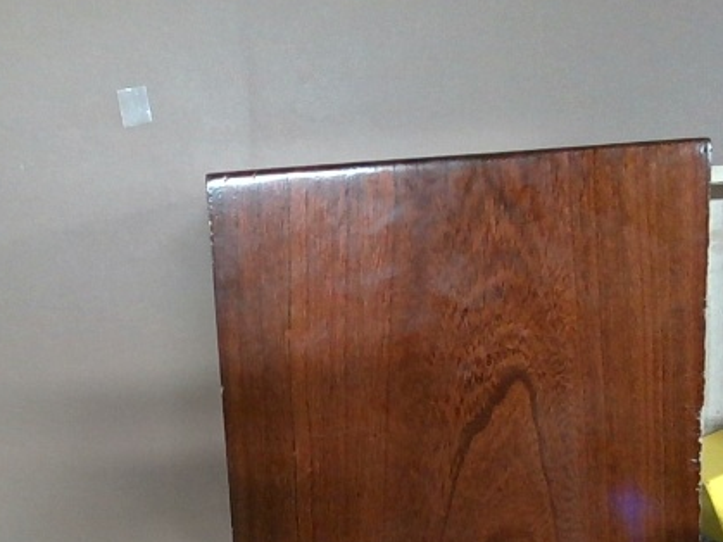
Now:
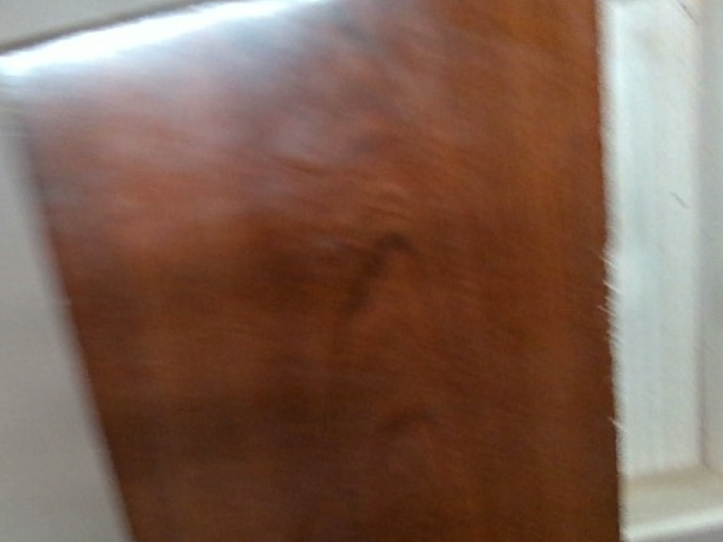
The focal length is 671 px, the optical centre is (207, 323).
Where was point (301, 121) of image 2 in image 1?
[452, 266]
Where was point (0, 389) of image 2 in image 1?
[87, 461]
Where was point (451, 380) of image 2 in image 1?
[552, 505]
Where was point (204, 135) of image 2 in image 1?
[370, 266]
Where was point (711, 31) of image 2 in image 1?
out of view
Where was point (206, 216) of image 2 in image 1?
[361, 333]
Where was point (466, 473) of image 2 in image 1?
out of view
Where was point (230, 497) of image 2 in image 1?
out of view
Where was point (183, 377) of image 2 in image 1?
[317, 470]
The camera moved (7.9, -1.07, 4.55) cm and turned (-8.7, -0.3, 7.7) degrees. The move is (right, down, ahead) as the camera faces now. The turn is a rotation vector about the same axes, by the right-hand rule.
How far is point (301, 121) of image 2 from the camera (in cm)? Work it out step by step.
In image 1: (452, 266)
Lens distortion: small
With the camera's turn undone = (452, 266) rotated by (8.7, 0.3, -7.7) degrees = (446, 127)
Parallax in x = 446 − 301 = 145 px
Pixels from centre = 446 − 207 = 239 px
Depth = (focal length × move right − pixels from centre × move ahead) / parallax = (671 × 7.9 − 239 × 4.55) / 145 = (5300.9 − 1087.45) / 145 = 4213.45 / 145 = 29.1 cm
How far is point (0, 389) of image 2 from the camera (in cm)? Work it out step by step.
In image 1: (87, 461)
Lens distortion: small
With the camera's turn undone = (87, 461) rotated by (8.7, 0.3, -7.7) degrees = (105, 372)
Parallax in x = 105 − 0 = 105 px
Pixels from centre = 105 − 207 = -102 px
Depth = (focal length × move right − pixels from centre × move ahead) / parallax = (671 × 7.9 − (-102) × 4.55) / 105 = (5300.9 − (-464.1)) / 105 = 5765 / 105 = 54.9 cm
